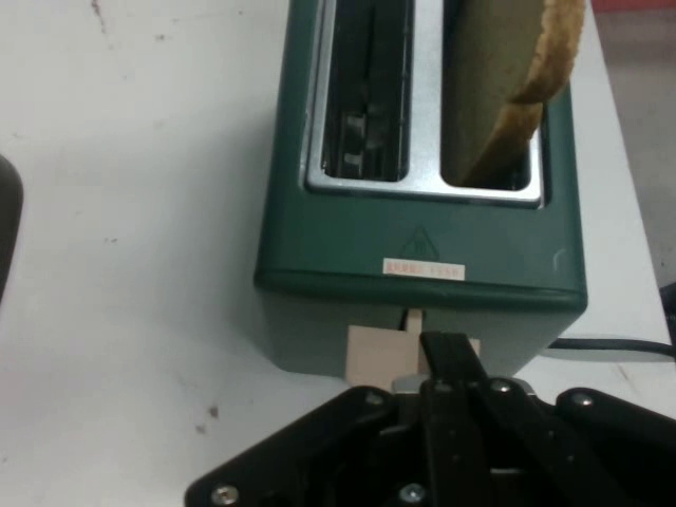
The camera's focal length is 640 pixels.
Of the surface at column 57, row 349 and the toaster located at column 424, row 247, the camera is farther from the surface at column 57, row 349.
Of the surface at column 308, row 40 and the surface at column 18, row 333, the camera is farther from the surface at column 18, row 333.
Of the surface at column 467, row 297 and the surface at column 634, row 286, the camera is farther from the surface at column 634, row 286.
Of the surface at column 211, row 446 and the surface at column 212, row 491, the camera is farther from the surface at column 211, row 446.
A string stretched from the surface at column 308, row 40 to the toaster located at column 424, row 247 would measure 4.3 inches.
